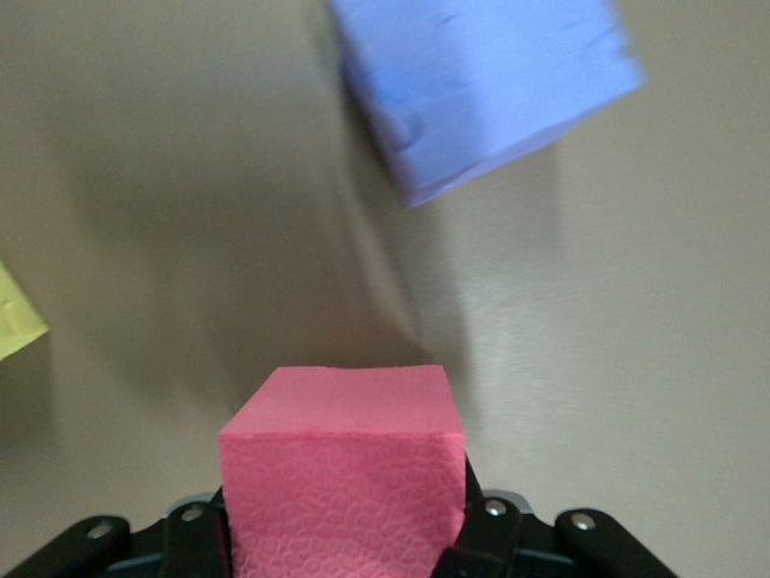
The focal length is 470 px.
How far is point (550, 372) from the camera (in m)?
0.176
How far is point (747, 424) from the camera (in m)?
0.177
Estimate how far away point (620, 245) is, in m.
0.170
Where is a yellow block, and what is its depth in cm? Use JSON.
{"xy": [22, 325], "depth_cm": 16.6}
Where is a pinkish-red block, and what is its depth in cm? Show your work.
Location: (343, 460)
Endpoints: (223, 472), (463, 472)
Apparent span = 463 − 223 = 240 px
Physical span ≈ 6.0 cm
Depth = focal length × physical span ÷ apparent span = 470 × 6.0 ÷ 240 = 11.8 cm
